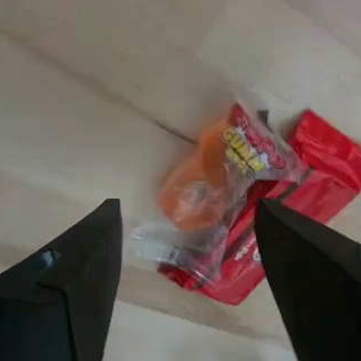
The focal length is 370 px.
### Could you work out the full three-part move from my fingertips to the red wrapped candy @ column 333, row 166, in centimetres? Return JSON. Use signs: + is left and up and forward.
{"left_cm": -4.7, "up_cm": 0.9, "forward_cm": 1.9}

